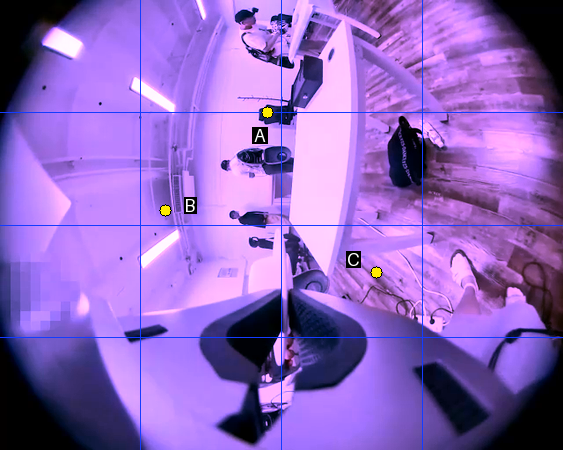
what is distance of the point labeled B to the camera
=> Roughly 2.57 m.
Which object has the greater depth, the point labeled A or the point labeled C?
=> The point labeled A sits farther back.
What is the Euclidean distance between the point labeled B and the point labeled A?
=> Straight line: 3.42 m.
